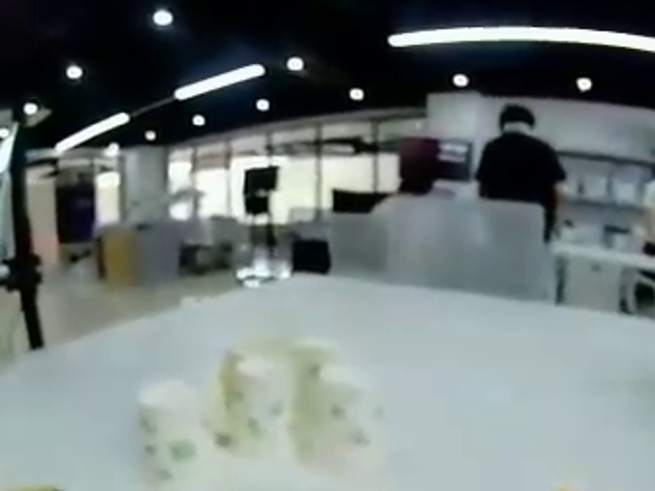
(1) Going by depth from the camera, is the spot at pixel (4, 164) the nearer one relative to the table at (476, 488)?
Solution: nope
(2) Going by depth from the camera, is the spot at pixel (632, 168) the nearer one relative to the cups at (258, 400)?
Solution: nope
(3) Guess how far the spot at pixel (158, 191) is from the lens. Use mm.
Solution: 5501 millimetres
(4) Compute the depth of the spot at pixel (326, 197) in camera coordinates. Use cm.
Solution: 571.8 centimetres
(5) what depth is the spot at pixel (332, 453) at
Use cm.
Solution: 30.7 centimetres
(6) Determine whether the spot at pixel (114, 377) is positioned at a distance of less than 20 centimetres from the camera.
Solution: nope
